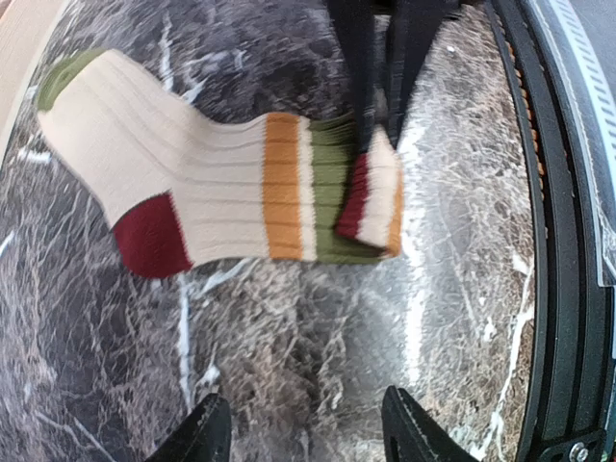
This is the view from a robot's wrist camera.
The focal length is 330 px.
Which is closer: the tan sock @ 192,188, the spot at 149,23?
The tan sock @ 192,188.
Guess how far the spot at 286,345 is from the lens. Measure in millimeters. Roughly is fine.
About 148 mm.
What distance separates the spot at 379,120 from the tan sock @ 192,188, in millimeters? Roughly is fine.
About 97 mm.
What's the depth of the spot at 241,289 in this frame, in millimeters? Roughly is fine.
About 153 mm.
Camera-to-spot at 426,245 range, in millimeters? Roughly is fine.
About 157 mm.
